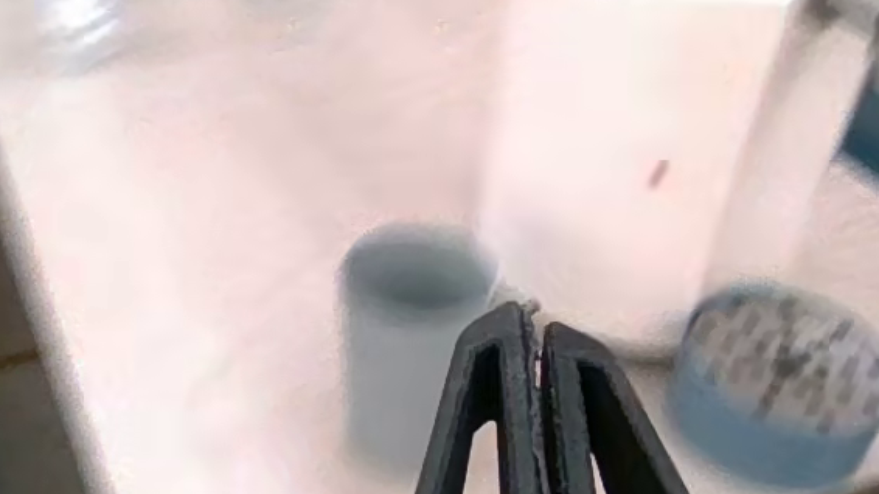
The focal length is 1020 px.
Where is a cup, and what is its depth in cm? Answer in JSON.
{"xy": [406, 331], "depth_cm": 46.5}
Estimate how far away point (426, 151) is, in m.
0.813
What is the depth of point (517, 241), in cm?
61.2
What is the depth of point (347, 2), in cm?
102.6
